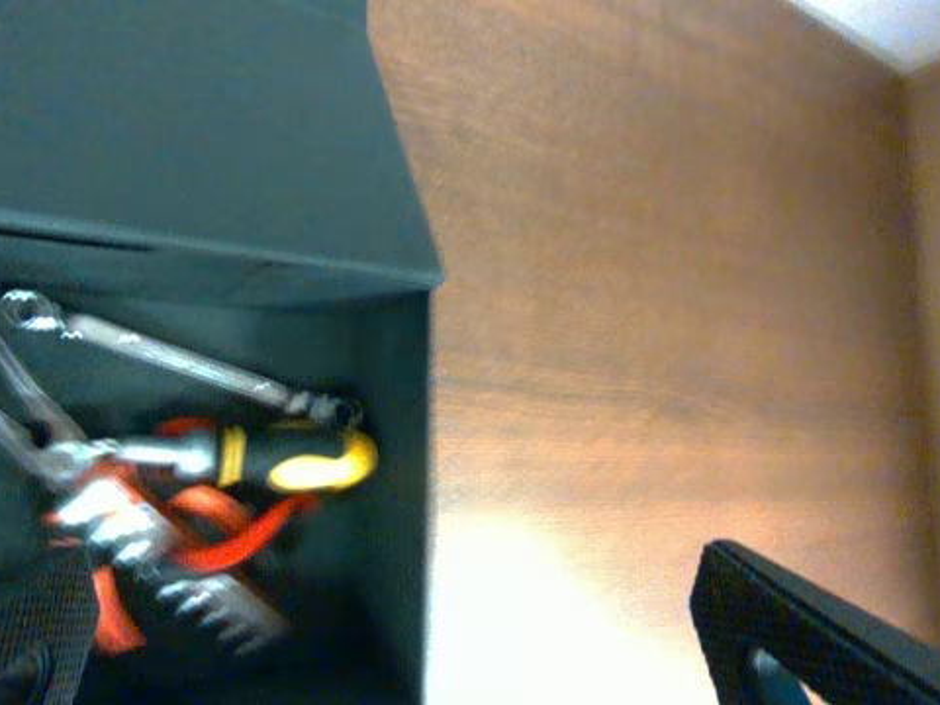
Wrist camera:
How far do the fingertips need to slide left or right to match up with the silver wrench at pixel (x=30, y=310)?
Answer:
155 millimeters to the left
How far ahead of the fingertips is the silver wrench at pixel (x=30, y=310), measured along the gripper's pointing direction?
Answer:
approximately 177 millimeters
